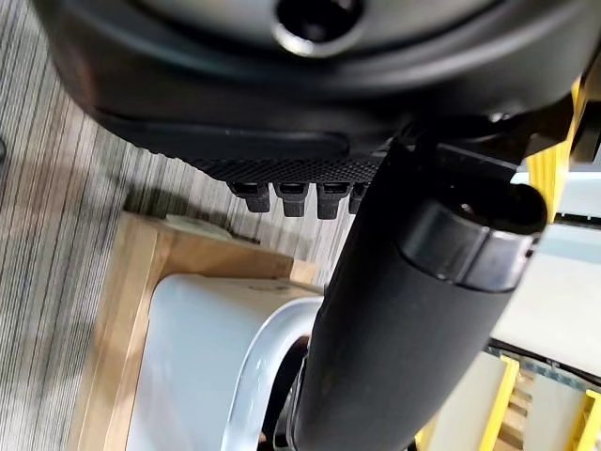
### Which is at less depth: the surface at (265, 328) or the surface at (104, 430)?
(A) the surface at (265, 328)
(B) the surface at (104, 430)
(A) the surface at (265, 328)

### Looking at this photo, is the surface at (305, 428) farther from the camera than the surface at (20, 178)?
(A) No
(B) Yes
(A) No

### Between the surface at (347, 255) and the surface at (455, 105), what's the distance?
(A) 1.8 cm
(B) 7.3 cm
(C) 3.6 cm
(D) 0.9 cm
(C) 3.6 cm

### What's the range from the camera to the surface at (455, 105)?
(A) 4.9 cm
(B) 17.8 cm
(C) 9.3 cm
(A) 4.9 cm

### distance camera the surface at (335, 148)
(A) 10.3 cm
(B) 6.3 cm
(B) 6.3 cm

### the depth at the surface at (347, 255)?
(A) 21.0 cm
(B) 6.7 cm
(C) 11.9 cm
(B) 6.7 cm

